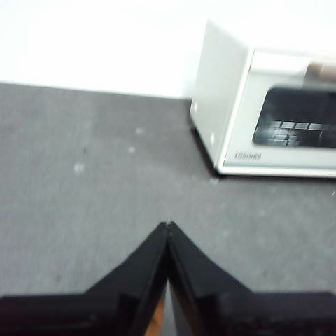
Using depth, how far is pixel 104,216 from pixel 102,79?
Answer:
45.5 cm or so.
Using depth, how far is pixel 257,151 from the oven at 288,115?
Answer:
6.6 cm or so.
Using depth, how far is pixel 68,211 from pixel 308,84?
Answer:
34.2 cm or so.
Using depth, how far is pixel 291,81 from pixel 167,307?
Answer:
30.3 cm or so.
Is it the case that pixel 102,79 lies farther from the camera than the oven at 288,115? Reply YES or NO.
Answer:
YES.
